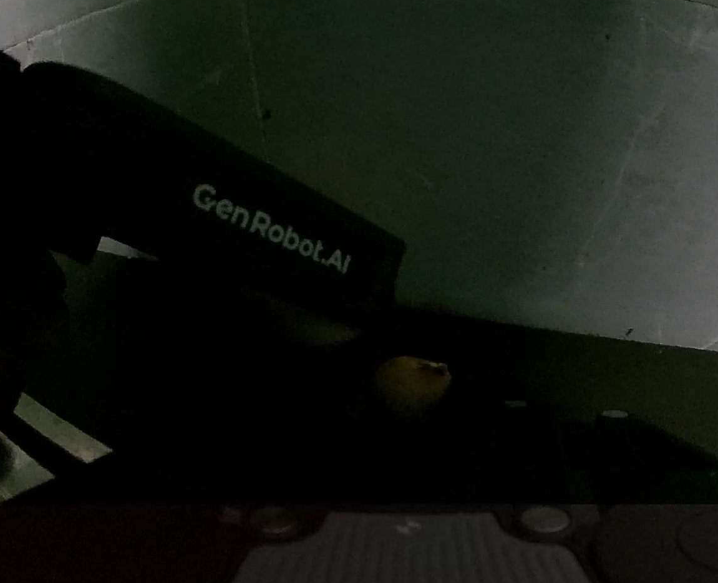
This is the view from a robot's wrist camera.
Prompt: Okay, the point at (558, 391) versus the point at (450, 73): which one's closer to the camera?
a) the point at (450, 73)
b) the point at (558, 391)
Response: a)

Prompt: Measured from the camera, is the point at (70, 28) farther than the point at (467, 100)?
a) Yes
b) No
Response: a)

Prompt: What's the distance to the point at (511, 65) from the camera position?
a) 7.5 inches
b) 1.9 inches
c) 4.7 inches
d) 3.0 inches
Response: c)

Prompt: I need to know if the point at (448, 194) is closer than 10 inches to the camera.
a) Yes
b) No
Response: a)

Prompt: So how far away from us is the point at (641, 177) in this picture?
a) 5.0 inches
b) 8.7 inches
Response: a)

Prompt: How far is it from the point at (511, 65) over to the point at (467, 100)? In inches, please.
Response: 0.7 inches

